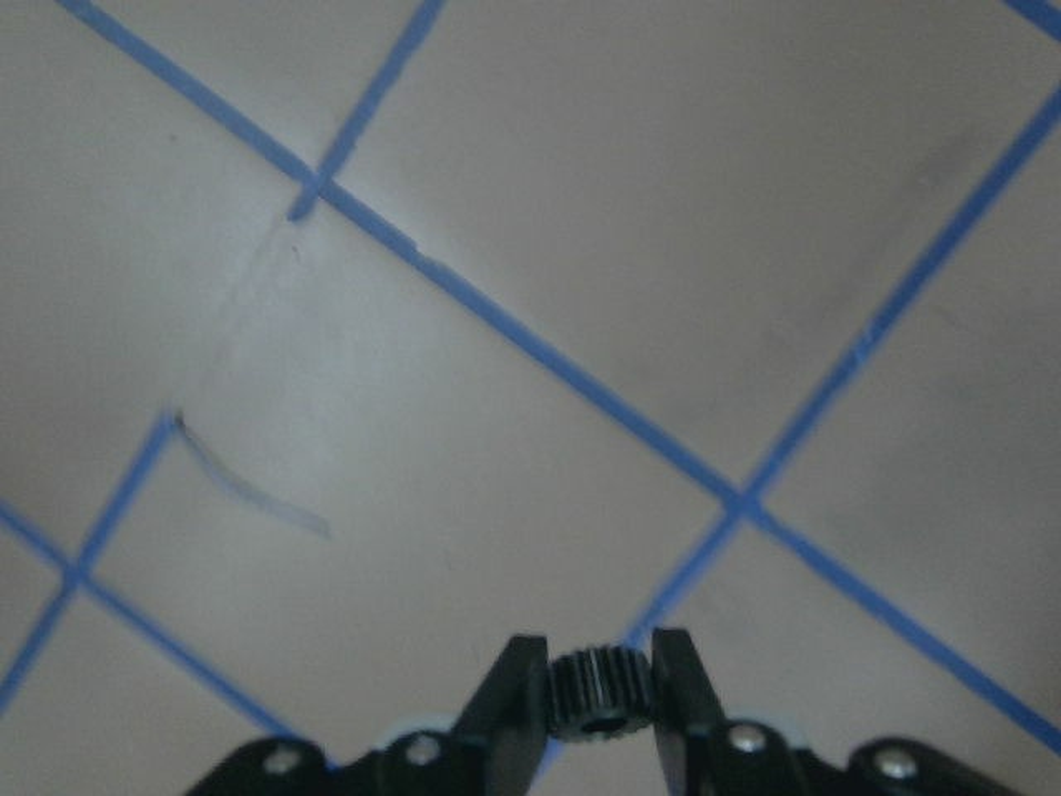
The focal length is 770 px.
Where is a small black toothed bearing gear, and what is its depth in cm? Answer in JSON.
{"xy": [602, 700], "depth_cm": 13.6}
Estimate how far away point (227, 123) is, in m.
0.37
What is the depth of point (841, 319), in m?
0.35
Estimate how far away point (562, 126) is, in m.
0.35
